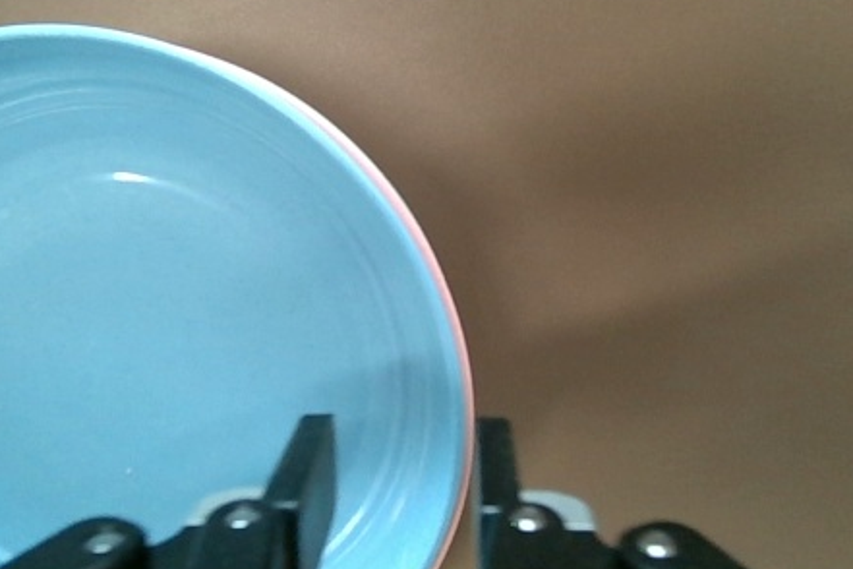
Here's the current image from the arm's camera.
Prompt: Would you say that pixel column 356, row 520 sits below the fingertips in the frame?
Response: Yes.

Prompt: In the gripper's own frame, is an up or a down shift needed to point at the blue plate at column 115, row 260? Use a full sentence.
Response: For pointing at the blue plate at column 115, row 260, the required vertical shift in the gripper's frame is up.

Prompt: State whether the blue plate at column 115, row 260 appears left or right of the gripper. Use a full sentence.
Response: To reach the blue plate at column 115, row 260, the hand has to go left.

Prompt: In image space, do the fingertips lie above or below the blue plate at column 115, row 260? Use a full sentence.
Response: The fingertips appear below the blue plate at column 115, row 260 in the photo.

